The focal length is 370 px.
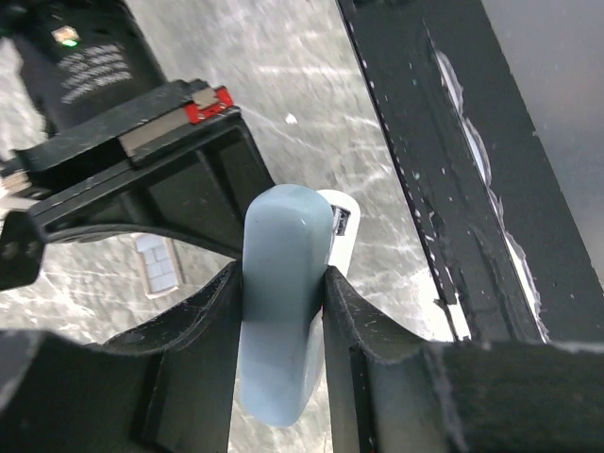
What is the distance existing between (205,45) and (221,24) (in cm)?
2.6

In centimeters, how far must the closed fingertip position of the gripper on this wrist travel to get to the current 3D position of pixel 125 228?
7.4

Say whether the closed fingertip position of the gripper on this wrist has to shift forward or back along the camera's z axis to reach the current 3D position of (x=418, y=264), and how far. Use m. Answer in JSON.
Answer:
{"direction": "forward", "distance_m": 0.161}

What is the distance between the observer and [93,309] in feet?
1.11

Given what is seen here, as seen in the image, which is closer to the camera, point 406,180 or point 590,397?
point 590,397

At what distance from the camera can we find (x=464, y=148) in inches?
12.27

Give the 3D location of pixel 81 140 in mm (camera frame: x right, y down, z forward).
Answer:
(-87, -35, 145)

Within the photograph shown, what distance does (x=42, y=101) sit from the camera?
161 millimetres

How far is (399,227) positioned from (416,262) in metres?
0.03

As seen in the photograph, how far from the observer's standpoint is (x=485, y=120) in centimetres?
31.0

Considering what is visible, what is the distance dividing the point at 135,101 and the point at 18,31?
0.07 metres

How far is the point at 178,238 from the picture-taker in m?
0.17

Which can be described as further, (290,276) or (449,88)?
(449,88)

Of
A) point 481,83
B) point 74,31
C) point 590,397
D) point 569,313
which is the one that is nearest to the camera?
point 590,397

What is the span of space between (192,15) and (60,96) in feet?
0.82

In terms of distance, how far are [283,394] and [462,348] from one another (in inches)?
5.05

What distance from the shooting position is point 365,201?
32.0cm

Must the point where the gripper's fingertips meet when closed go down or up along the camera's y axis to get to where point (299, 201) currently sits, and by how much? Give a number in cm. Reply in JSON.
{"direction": "up", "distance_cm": 2.7}

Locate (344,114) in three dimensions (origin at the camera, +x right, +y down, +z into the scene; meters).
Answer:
(0.039, -0.102, 0.329)

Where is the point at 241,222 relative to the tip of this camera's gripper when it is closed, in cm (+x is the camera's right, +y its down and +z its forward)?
(-2.3, -2.1, 2.8)

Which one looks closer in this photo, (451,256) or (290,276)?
(290,276)

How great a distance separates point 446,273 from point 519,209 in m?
0.08

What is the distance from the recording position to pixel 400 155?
319mm

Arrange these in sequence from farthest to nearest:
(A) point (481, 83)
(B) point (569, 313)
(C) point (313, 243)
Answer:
1. (A) point (481, 83)
2. (B) point (569, 313)
3. (C) point (313, 243)

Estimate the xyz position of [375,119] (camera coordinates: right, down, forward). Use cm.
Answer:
(6.6, -9.7, 32.6)

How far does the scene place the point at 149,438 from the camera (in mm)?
60

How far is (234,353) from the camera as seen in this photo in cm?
11.8
